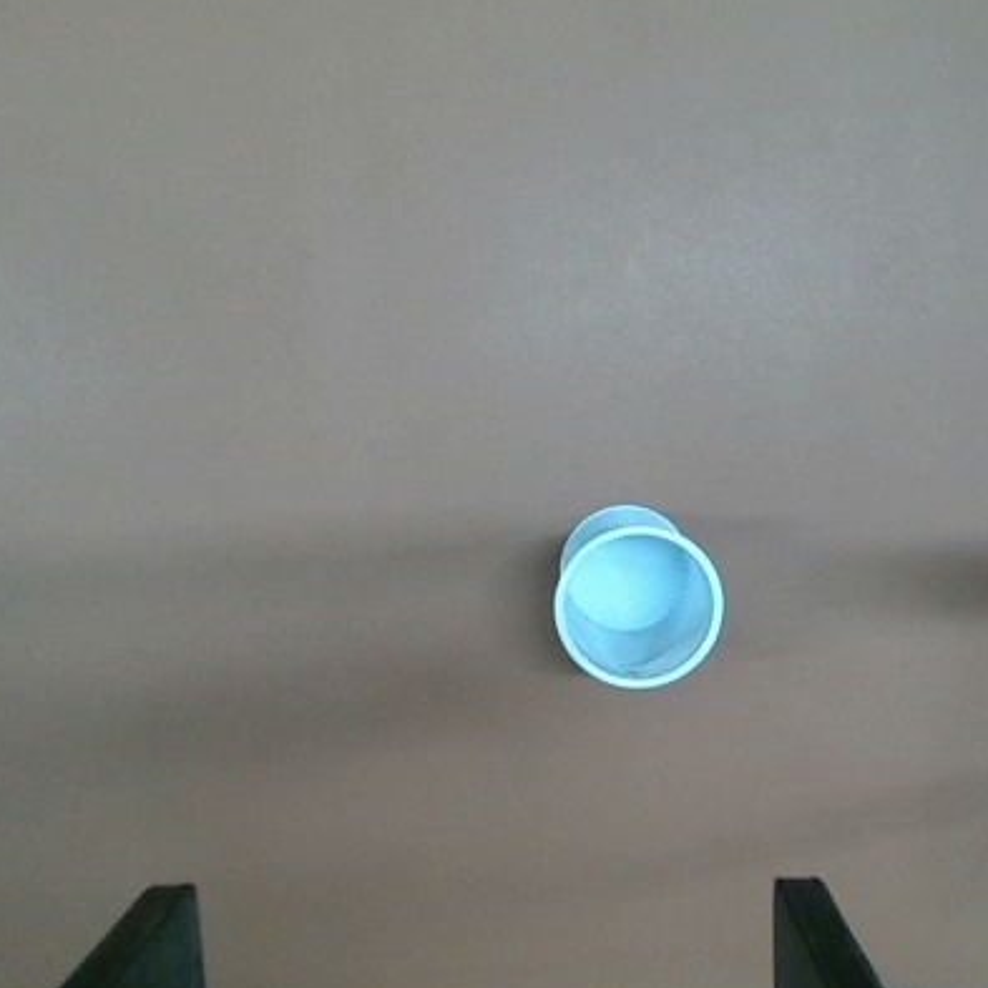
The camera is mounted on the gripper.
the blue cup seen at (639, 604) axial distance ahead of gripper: 42.8 cm.
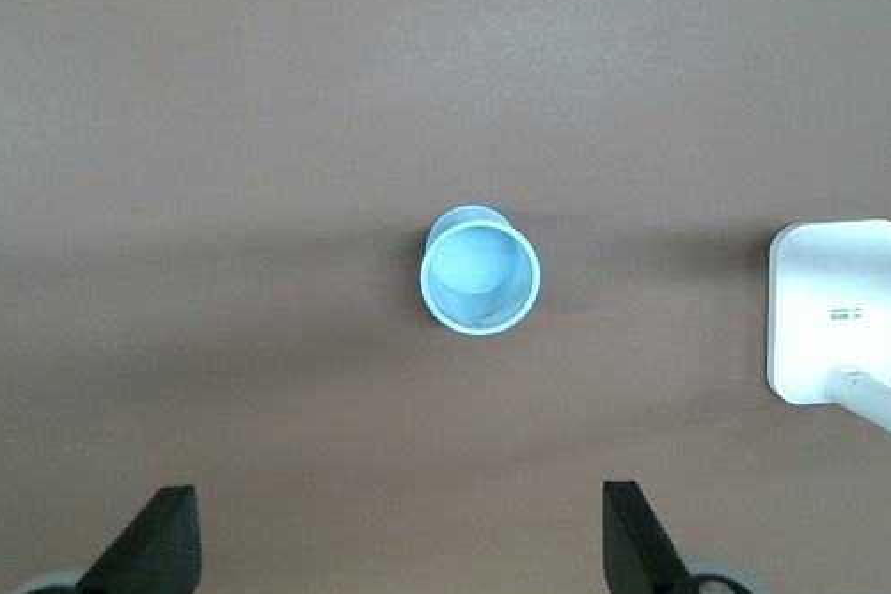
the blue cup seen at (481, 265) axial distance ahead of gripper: 42.5 cm.
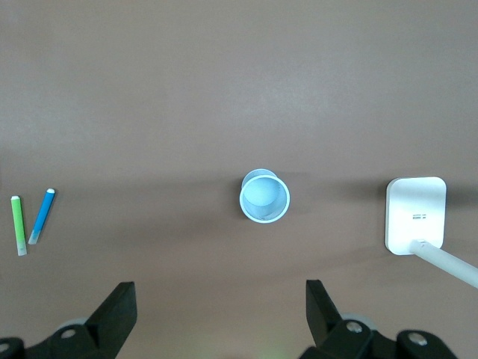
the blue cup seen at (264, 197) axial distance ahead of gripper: 42.8 cm.
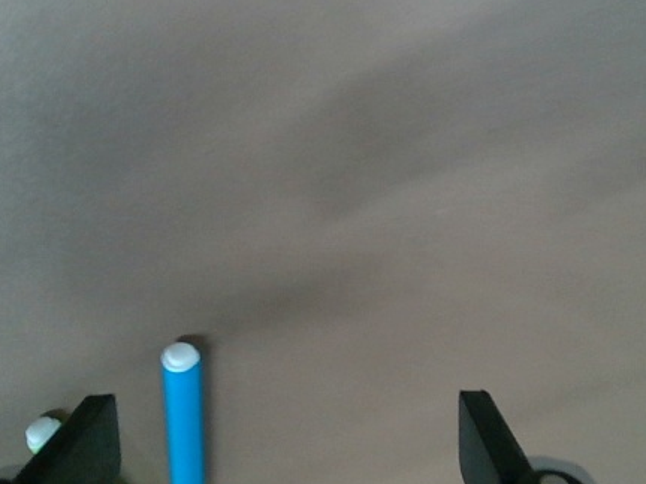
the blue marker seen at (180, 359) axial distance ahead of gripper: 8.6 cm.
